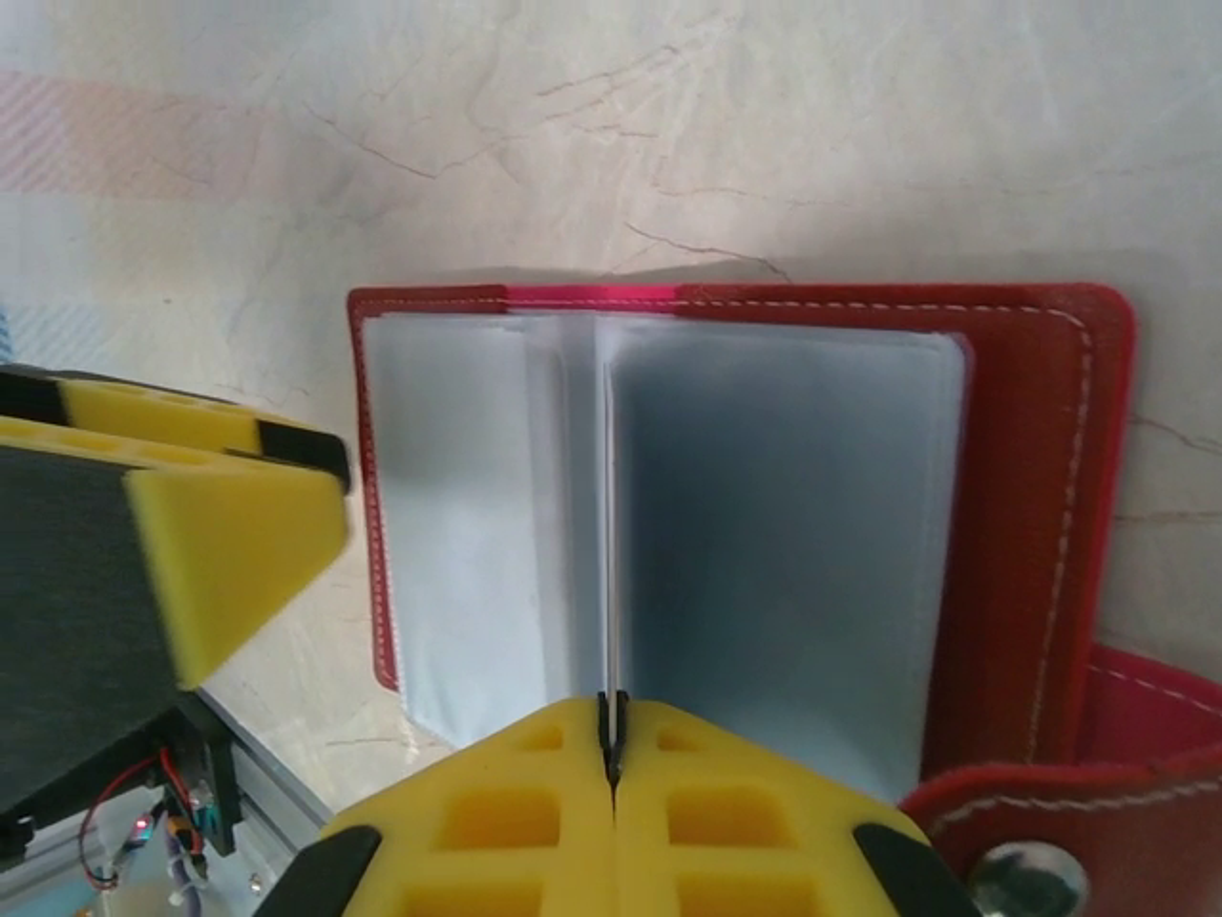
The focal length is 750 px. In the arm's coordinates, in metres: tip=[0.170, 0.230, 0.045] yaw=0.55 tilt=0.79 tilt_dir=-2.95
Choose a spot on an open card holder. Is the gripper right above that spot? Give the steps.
Open card holder: at (1041, 497)
Spot straight below the gripper: (751, 658)
Error right in the image ~ 0.036 m
Error up in the image ~ 0.031 m
Image right, in the arm's axes = (cos(yaw), sin(yaw)) = (cos(0.55), sin(0.55)) = (0.853, 0.523)
Image up, in the arm's axes = (-sin(yaw), cos(yaw)) = (-0.523, 0.853)
Move = error right * image right + error up * image up = 0.036 * (0.853, 0.523) + 0.031 * (-0.523, 0.853) = (0.014, 0.045) m
Target = tip + move = (0.170, 0.230) + (0.014, 0.045) = (0.184, 0.275) m
Distance to move = sqrt(0.014**2 + 0.045**2) = 0.047 m
Lined up (within 0.02 m)? 0.047 >= 0.02, so no
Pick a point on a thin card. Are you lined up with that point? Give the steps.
Thin card: at (611, 709)
Spot straight below the gripper: (751, 658)
Error right in the image ~ 0.004 m
Error up in the image ~ 0.009 m (measured in the arm's xy plane; from this camera angle, the point appears below the landing spot)
Image right, in the arm's axes = (cos(yaw), sin(yaw)) = (cos(0.55), sin(0.55)) = (0.853, 0.523)
Image up, in the arm's axes = (-sin(yaw), cos(yaw)) = (-0.523, 0.853)
Move = error right * image right + error up * image up = 0.004 * (0.853, 0.523) + 0.009 * (-0.523, 0.853) = (-0.001, 0.010) m
Target = tip + move = (0.170, 0.230) + (-0.001, 0.010) = (0.169, 0.240) m
Distance to move = sqrt((-0.001)**2 + 0.010**2) = 0.010 m
Lined up (within 0.02 m)? 0.010 < 0.02, so yes
